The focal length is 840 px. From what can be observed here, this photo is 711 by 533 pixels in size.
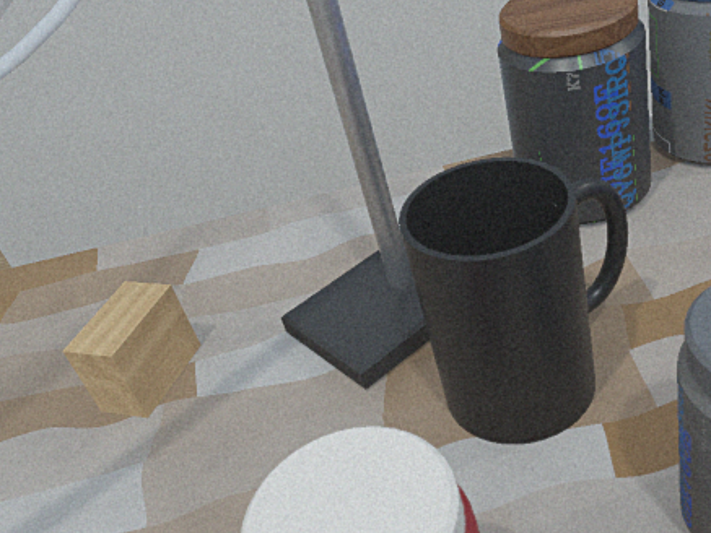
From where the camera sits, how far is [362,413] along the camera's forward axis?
0.42 m

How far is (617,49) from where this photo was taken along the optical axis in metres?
0.43

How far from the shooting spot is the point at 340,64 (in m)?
0.39

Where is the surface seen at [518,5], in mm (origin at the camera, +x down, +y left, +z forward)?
(-144, -90, 459)

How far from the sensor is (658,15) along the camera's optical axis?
0.47 metres

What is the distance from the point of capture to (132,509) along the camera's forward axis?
1.341 ft

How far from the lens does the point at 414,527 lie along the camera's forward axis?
241mm

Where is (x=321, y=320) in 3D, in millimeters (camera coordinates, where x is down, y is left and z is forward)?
(29, 18, 460)

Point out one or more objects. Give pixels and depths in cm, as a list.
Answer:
- mug (513, 298): 32.5 cm
- block (134, 348): 44.4 cm
- jar (580, 83): 43.1 cm

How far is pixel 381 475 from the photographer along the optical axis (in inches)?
10.21

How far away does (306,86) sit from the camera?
2.993ft
